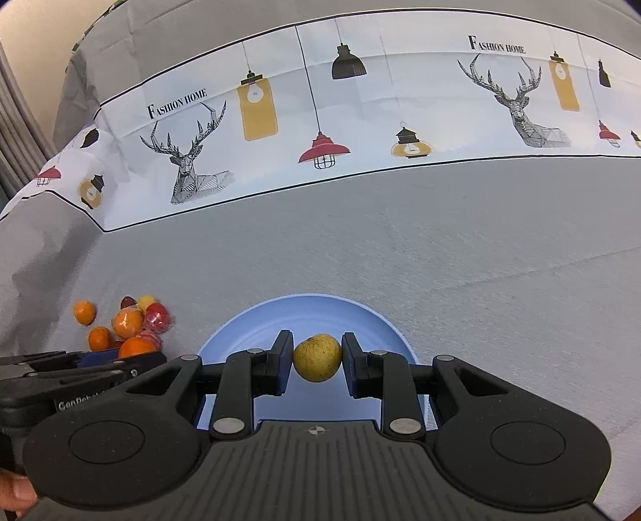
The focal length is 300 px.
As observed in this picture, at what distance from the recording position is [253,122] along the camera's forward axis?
0.466 m

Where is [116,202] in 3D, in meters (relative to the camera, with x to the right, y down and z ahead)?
(-0.408, -0.134, 0.497)

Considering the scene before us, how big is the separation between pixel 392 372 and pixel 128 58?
677 mm

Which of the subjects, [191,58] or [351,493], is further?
[191,58]

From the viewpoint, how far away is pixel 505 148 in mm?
386

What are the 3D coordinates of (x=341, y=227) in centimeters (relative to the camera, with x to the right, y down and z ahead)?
(2.6, -5.0, 35.0)

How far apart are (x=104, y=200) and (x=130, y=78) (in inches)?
10.01

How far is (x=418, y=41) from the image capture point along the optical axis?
38.2cm

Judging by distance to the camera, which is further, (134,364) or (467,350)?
(467,350)

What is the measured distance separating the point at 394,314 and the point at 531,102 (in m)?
0.496

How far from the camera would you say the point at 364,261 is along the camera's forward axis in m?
0.310

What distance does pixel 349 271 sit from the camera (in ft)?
1.004

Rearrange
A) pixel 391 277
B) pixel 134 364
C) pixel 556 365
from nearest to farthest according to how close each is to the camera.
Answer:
pixel 134 364, pixel 556 365, pixel 391 277

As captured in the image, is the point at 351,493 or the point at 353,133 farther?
the point at 353,133

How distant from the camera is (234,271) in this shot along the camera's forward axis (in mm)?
343

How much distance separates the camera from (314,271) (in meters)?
0.317

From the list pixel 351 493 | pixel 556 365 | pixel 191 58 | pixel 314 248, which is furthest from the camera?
pixel 191 58

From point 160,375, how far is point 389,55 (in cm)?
53.4

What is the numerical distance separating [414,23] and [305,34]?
0.191 metres

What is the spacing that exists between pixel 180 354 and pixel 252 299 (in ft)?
0.322

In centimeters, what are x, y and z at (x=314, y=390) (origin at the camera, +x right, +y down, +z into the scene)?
(-0.4, 9.8, 23.0)

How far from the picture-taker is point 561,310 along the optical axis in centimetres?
21.7

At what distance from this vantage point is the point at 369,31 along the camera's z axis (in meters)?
0.383
